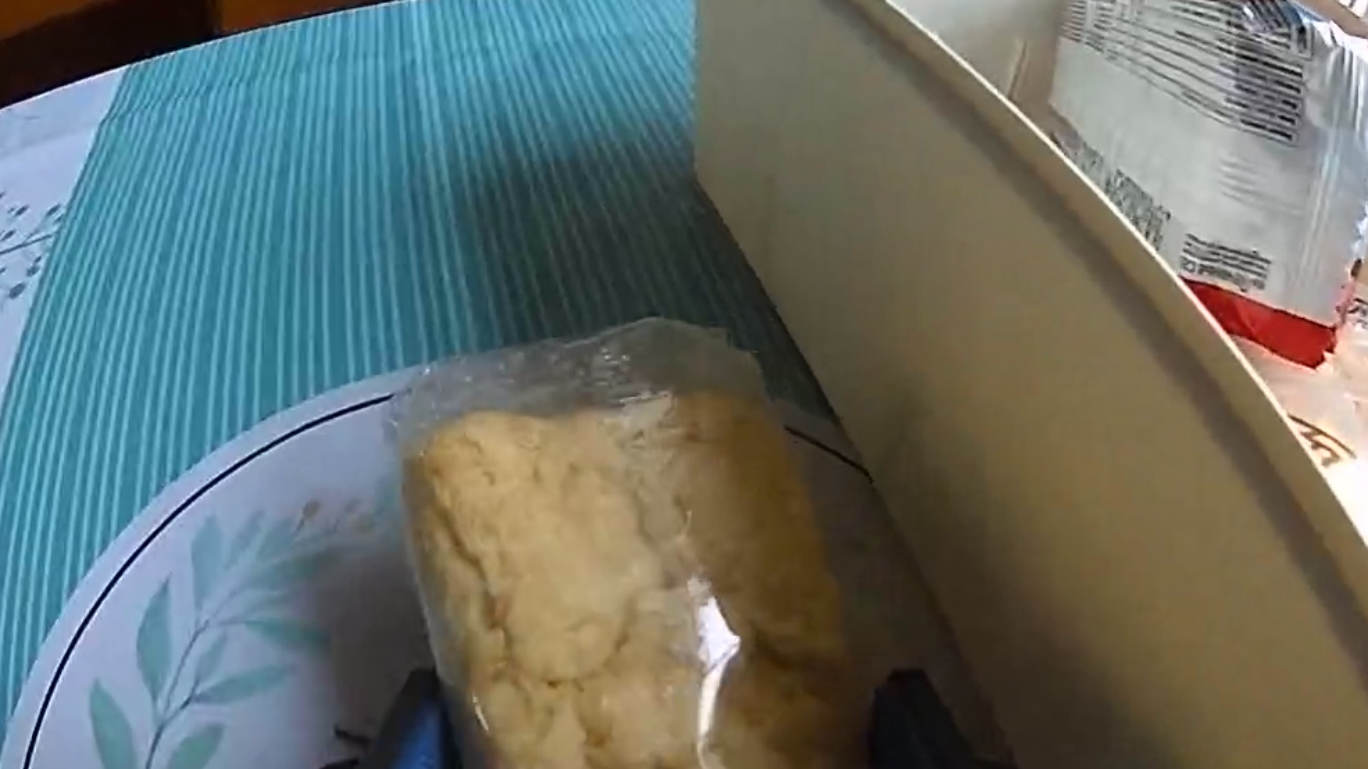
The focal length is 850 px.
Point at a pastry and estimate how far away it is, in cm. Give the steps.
Location: (621, 604)
Edges: (448, 674), (836, 587)
Span in pixels = √((836 - 448)² + (674 - 587)²) = 398 px
Real span ≈ 5.5 cm
Depth = focal length · real span / span in pixels = 850 · 5.5 / 398 = 11.7 cm
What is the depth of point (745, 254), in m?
0.197
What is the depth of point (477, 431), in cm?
12.4
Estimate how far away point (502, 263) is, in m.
0.200
